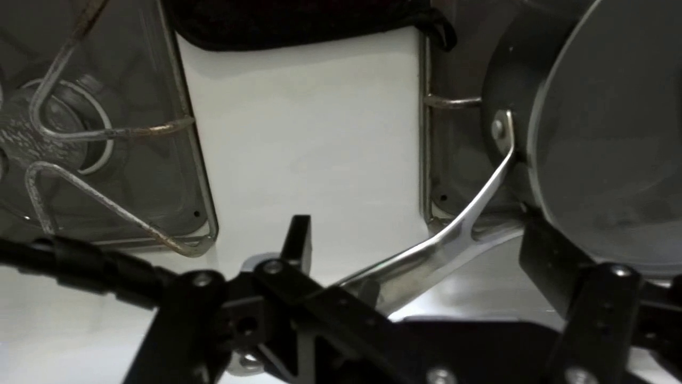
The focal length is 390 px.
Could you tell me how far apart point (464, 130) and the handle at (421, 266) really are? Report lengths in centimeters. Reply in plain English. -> The distance separating point (464, 130) and the handle at (421, 266) is roughly 15.2 centimeters.
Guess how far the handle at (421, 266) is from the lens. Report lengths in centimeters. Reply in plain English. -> The camera is separated from the handle at (421, 266) by 18.3 centimeters.
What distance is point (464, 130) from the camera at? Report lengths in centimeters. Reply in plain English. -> The camera sees point (464, 130) at a depth of 29.8 centimeters.
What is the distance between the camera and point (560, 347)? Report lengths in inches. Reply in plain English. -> Point (560, 347) is at a depth of 3.0 inches.
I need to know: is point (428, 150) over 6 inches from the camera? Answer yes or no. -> yes
